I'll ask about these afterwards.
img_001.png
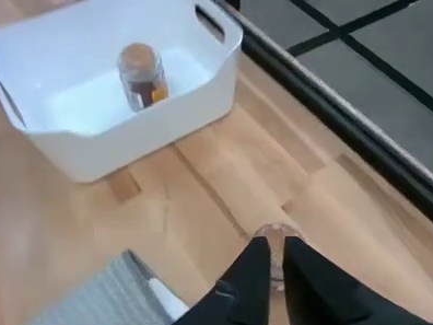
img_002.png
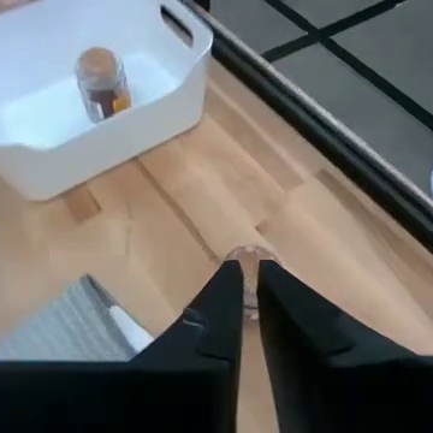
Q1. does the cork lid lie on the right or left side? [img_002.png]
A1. left

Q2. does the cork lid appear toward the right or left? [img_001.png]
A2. left

